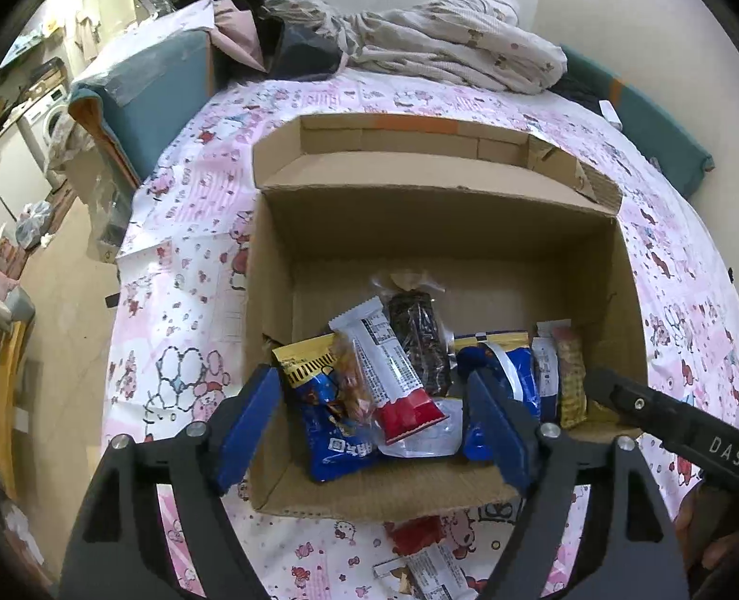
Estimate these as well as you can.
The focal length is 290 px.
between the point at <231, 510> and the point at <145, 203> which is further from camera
the point at <145, 203>
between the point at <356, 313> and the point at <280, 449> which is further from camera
the point at <356, 313>
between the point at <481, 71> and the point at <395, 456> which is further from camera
the point at <481, 71>
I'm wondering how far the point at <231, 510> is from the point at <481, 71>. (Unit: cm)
about 106.3 centimeters
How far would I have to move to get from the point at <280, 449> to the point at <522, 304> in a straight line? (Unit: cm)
about 24.0 centimeters
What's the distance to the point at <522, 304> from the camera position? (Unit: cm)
about 25.3 centimeters
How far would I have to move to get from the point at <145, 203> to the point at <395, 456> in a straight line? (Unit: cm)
about 44.3 centimeters
